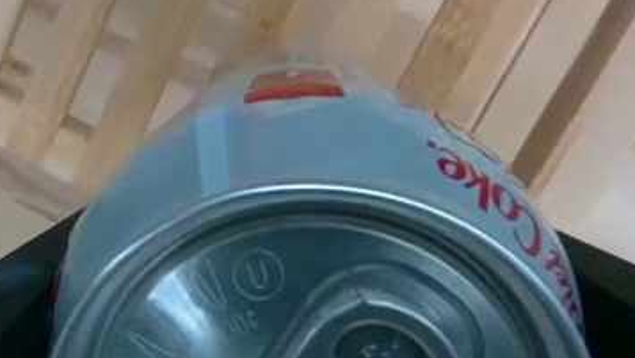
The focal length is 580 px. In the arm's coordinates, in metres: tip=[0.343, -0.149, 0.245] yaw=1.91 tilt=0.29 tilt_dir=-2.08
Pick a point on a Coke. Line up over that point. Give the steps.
Coke: pixel (310, 335)
Going straight down, the gripper lands at: (311, 231)
Error right in the image ≈ 0.005 m
Error up in the image ≈ 0.006 m, ignoring height (the point only appears below the landing spot because of the viewpoint)
Image right, in the arm's axes = (cos(yaw), sin(yaw)) = (cos(1.91), sin(1.91)) = (-0.333, 0.943)
Image up, in the arm's axes = (-sin(yaw), cos(yaw)) = (-0.943, -0.333)
Move = error right * image right + error up * image up = 0.005 * (-0.333, 0.943) + 0.006 * (-0.943, -0.333) = (-0.007, 0.003) m
Goal = tip + move = (0.343, -0.149) + (-0.007, 0.003) = (0.336, -0.146) m
Distance to move = sqrt((-0.007)^2 + 0.003^2) = 0.008 m
Already lined up (within 0.02 m)? 0.008 < 0.02, so yes
